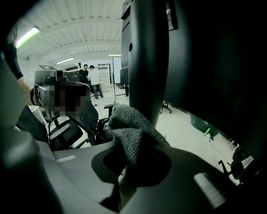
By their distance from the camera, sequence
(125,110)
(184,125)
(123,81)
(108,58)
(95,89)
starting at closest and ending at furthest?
(125,110), (123,81), (184,125), (95,89), (108,58)

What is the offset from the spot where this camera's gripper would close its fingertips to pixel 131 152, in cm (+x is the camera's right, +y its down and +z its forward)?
(0.3, 0.6, -3.5)

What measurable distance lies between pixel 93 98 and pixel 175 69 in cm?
387.6

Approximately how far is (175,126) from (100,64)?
531.6 cm

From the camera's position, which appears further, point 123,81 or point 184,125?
point 184,125

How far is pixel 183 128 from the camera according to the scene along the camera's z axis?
1370mm

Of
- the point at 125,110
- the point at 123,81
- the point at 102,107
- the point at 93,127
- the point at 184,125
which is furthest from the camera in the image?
the point at 102,107

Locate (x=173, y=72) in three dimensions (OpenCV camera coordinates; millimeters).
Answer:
(84, -74, 112)

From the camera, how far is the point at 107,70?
3875 mm

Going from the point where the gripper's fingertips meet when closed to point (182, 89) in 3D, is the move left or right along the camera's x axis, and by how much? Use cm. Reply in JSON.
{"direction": "right", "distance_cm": 10.3}

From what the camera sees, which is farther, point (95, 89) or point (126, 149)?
point (95, 89)

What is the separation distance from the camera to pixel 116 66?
1.822m

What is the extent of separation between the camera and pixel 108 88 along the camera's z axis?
4400 millimetres

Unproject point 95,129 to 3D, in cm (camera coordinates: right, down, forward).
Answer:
(-39.6, 23.0, 56.3)

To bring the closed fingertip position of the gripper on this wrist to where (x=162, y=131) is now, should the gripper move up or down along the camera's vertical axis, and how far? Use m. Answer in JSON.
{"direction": "down", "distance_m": 0.518}

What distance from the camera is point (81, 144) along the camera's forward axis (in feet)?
2.548

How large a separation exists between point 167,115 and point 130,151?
6.989 feet

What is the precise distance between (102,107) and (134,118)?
2.427 meters

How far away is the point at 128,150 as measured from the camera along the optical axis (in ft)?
0.237

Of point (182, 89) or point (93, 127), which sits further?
point (93, 127)

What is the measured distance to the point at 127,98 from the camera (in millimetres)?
2921

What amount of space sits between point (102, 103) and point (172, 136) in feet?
8.956

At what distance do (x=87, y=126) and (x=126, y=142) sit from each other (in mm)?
576

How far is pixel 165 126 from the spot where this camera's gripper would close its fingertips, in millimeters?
1672

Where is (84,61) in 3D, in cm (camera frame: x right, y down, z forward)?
(-329.8, -311.3, 298.2)

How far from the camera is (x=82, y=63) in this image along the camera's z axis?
302.1 cm

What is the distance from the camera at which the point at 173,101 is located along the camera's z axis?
0.429 feet
